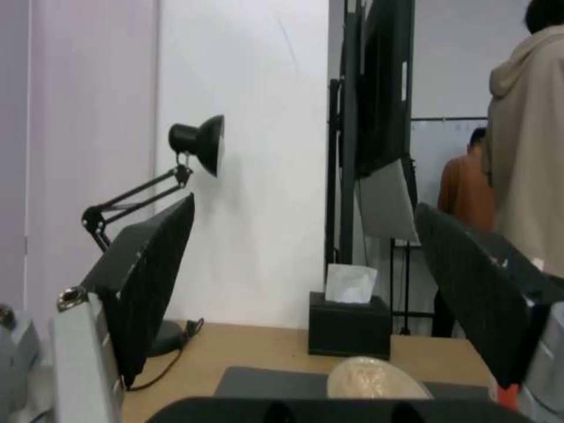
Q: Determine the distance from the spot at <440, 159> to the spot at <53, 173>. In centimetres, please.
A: Just about 266.4cm.
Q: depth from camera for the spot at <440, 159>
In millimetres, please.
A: Its depth is about 2484mm.
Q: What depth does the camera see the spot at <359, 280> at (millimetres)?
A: It's roughly 726mm from the lens.
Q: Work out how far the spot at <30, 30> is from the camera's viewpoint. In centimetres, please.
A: It's 89.4cm away.
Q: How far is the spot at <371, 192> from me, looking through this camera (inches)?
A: It's roughly 74.2in from the lens.
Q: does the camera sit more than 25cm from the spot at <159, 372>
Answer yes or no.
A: Yes
